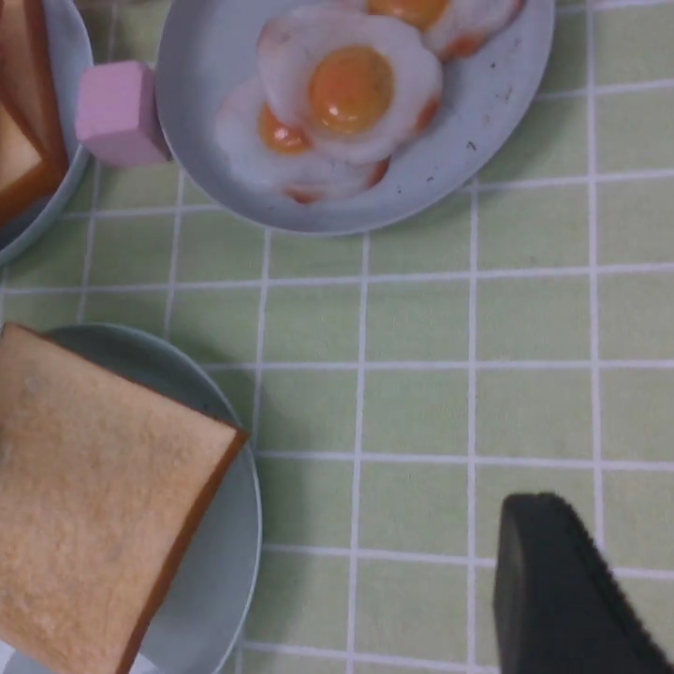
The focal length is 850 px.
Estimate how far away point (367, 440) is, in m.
0.365
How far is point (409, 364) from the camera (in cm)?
36.7
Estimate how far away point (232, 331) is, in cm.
39.7
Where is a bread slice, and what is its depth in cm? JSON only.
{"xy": [42, 555], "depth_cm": 35.0}
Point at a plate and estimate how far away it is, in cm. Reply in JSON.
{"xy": [476, 78], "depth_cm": 38.3}
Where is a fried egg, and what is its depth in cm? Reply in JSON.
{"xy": [350, 73], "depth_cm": 38.2}
